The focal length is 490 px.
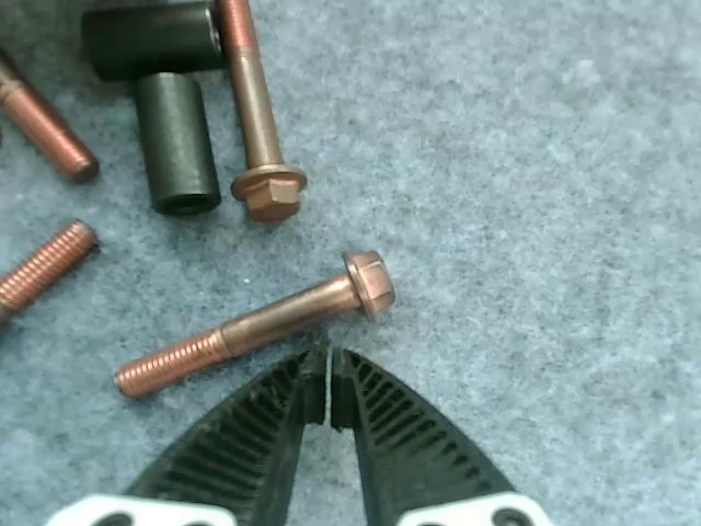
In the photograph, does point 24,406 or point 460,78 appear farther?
point 460,78

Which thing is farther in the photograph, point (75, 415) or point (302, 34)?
point (302, 34)

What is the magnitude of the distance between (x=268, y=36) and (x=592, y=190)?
0.355ft

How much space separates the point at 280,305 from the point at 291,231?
2.4 cm

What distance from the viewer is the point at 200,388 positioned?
13.3 centimetres

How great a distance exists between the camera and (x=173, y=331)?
0.135m

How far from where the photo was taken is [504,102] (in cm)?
15.2

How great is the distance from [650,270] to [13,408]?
0.182 metres

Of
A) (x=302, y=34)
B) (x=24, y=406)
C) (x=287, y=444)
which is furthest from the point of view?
(x=302, y=34)

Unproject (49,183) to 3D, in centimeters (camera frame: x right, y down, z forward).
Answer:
(-8.7, -2.2, 13.8)

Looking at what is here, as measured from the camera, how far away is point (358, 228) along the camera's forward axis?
143 millimetres

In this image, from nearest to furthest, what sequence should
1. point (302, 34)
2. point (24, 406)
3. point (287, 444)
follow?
point (287, 444) < point (24, 406) < point (302, 34)

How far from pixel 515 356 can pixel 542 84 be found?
0.084 m

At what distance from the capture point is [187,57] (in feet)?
0.446

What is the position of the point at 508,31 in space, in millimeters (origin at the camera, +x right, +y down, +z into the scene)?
(46, -73, 156)

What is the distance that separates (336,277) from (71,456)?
0.271ft

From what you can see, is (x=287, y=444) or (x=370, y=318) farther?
(x=370, y=318)

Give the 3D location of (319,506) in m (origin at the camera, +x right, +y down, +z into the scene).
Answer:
(-0.012, 0.064, 0.130)

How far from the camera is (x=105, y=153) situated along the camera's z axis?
0.140 meters

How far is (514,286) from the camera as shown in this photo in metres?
0.144

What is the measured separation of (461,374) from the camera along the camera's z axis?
140 millimetres

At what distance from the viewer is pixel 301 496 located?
0.130 meters

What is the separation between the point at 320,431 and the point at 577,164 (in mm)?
109
